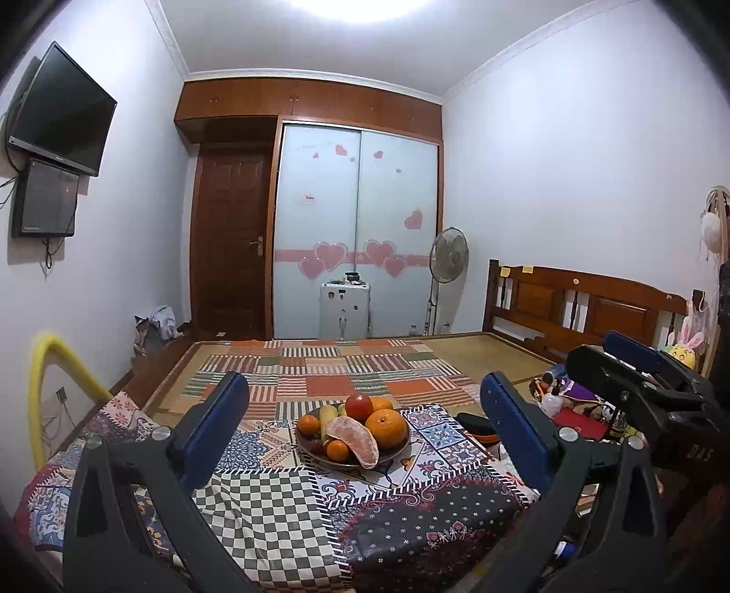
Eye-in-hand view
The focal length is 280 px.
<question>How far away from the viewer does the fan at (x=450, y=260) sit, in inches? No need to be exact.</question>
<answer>81</answer>
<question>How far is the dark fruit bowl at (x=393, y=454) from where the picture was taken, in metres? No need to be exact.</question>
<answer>0.38</answer>
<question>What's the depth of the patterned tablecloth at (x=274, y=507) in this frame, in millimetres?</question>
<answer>273</answer>
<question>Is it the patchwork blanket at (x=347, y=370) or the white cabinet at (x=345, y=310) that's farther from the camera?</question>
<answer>white cabinet</answer>
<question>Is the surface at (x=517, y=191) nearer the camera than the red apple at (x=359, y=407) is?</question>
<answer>No</answer>
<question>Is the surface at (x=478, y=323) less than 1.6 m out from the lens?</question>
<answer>No</answer>
